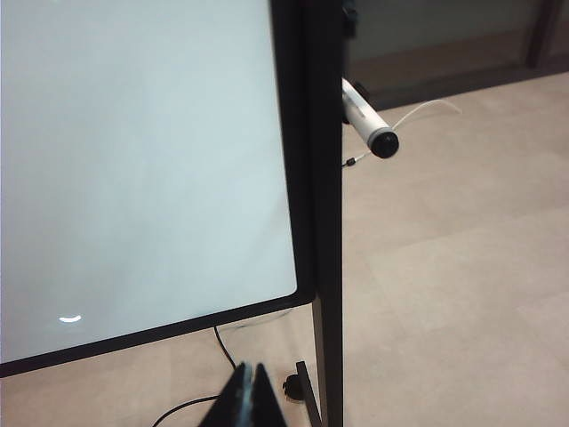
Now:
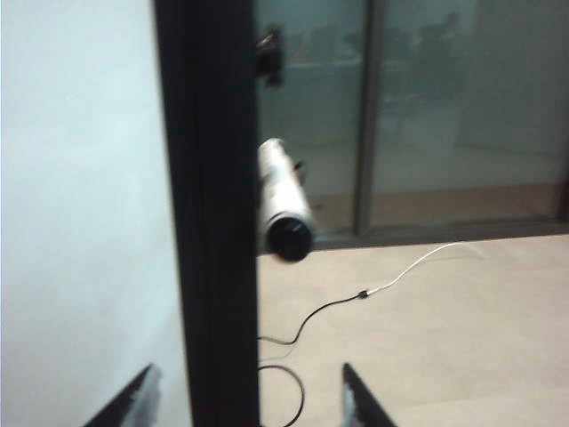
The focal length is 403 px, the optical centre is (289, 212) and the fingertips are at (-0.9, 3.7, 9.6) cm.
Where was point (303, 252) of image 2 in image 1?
[395, 152]
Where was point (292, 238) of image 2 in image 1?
[389, 145]
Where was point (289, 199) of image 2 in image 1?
[377, 119]
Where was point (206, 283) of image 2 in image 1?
[308, 177]
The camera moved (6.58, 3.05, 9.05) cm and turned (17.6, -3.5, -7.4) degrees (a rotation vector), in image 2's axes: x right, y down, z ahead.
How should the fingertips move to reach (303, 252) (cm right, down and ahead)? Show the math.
In image 1: (395, 152)
Lens distortion: small
Without the rotation = (395, 152) rotated by (-17.6, 3.5, 7.4) degrees = (422, 293)
Disparity in x = 422 − 303 = 119 px
Pixels from centre = 422 − 289 = 133 px
Depth = (focal length × move right − pixels from centre × move ahead) ÷ disparity = (403 × 6.58 − 133 × 9.05) ÷ 119 = (2651.74 − 1203.65) ÷ 119 = 1448.09 ÷ 119 = 12.2 cm
Right of the camera = (x − centre x) × depth ÷ focal length = (303 − 289) × 12.2 ÷ 403 = 0.4 cm
Down from the camera = (y − centre y) × depth ÷ focal length = (252 − 212) × 12.2 ÷ 403 = 1.2 cm
Offset = (right, down, depth) − fingertips = (0.4, 1.2, 12.2) − (-0.9, 3.7, 9.6) = (1.3, -2.5, 2.6) cm
Between the fingers? no
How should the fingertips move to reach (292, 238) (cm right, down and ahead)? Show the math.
In image 1: (389, 145)
Lens distortion: small
Without the rotation = (389, 145) rotated by (-17.6, 3.5, 7.4) degrees = (416, 285)
Disparity in x = 416 − 292 = 124 px
Pixels from centre = 416 − 289 = 127 px
Depth = (focal length × move right − pixels from centre × move ahead) ÷ disparity = (403 × 6.58 − 127 × 9.05) ÷ 124 = (2651.74 − 1149.35) ÷ 124 = 1502.39 ÷ 124 = 12.1 cm
Right of the camera = (x − centre x) × depth ÷ focal length = (292 − 289) × 12.1 ÷ 403 = 0.1 cm
Down from the camera = (y − centre y) × depth ÷ focal length = (238 − 212) × 12.1 ÷ 403 = 0.8 cm
Offset = (right, down, depth) − fingertips = (0.1, 0.8, 12.1) − (-0.9, 3.7, 9.6) = (1.0, -2.9, 2.5) cm
Between the fingers? no
